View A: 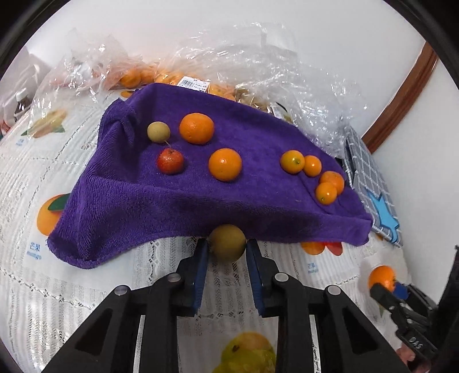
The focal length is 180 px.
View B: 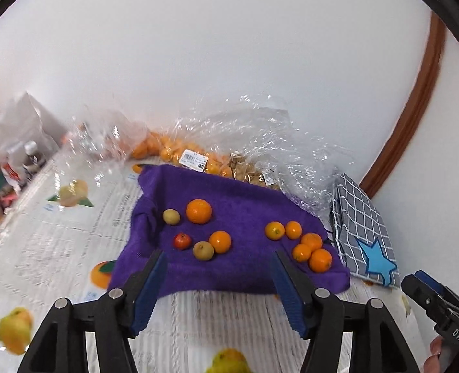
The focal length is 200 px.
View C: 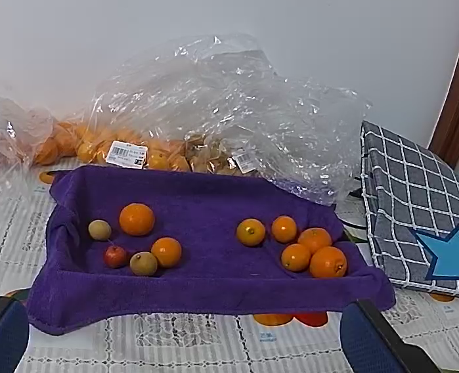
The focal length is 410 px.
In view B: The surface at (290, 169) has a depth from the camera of 46 centimeters.
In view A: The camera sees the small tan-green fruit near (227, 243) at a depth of 11 centimeters.
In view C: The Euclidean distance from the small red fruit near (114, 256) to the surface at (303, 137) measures 33 centimeters.
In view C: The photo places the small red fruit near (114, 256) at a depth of 40 centimeters.
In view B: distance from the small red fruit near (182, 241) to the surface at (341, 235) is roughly 35 centimeters
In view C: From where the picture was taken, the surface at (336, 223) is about 50 centimeters away.
